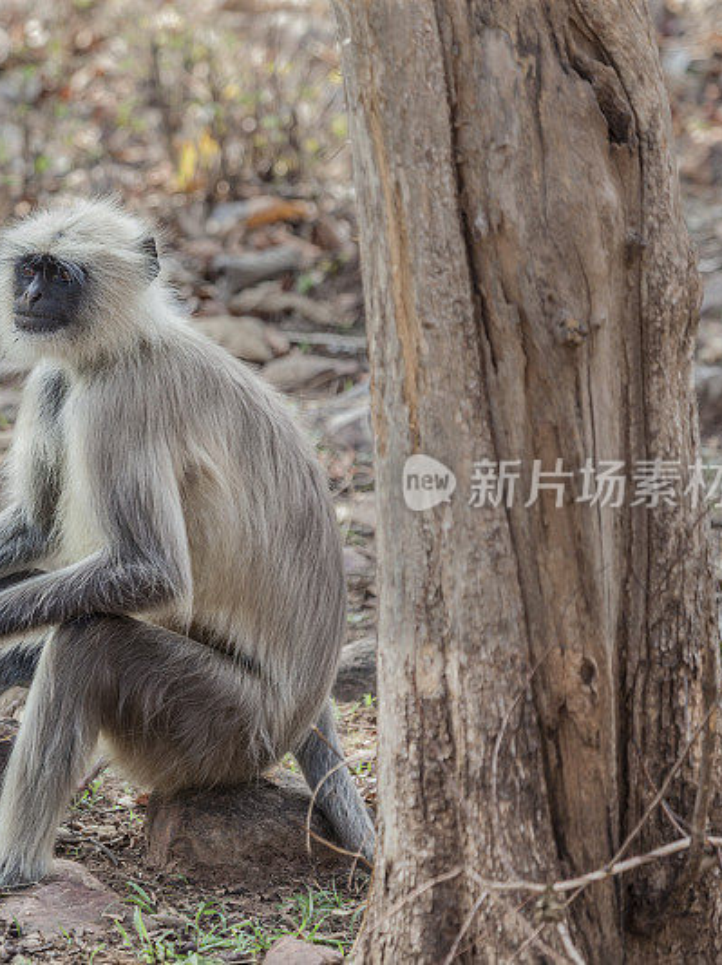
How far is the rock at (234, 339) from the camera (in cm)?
1399.2
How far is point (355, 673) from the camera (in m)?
8.86
